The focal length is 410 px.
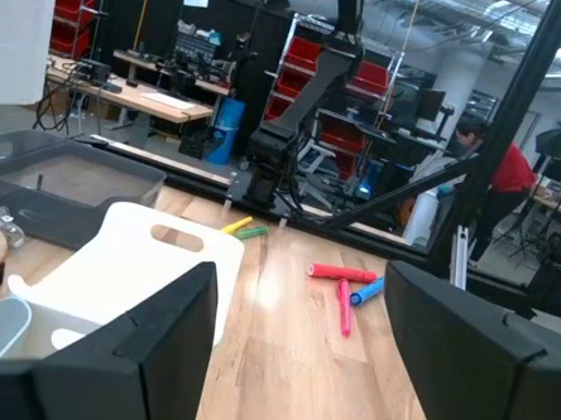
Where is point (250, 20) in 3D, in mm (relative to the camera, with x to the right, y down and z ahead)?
(-344, -2178, 4694)

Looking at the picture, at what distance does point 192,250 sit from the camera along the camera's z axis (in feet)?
1.436

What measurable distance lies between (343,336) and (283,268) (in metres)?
0.149

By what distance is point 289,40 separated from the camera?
453.4 cm

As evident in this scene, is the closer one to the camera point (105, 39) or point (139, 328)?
point (139, 328)

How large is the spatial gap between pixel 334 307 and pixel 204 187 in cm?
36.2

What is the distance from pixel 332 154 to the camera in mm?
4196

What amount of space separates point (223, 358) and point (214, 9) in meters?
5.053

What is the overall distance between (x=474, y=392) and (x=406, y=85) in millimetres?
4898

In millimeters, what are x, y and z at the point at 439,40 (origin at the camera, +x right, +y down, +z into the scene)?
(1802, -1927, 4703)

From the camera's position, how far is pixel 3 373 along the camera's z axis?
34 mm

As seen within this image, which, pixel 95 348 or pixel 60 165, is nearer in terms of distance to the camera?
pixel 95 348

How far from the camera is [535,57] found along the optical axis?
27.32 inches

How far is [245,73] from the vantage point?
4.696m

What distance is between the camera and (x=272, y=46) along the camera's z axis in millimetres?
4627

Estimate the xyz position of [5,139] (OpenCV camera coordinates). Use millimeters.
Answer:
(-342, -88, 494)

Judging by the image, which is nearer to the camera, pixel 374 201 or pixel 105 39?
pixel 374 201

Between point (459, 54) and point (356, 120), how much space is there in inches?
56.72

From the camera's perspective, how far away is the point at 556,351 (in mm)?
62

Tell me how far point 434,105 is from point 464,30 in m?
1.277

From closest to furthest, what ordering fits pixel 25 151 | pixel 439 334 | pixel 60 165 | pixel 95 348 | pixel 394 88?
pixel 95 348 → pixel 439 334 → pixel 25 151 → pixel 60 165 → pixel 394 88

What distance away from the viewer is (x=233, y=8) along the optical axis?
470.4 cm

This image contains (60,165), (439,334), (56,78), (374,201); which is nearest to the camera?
(439,334)
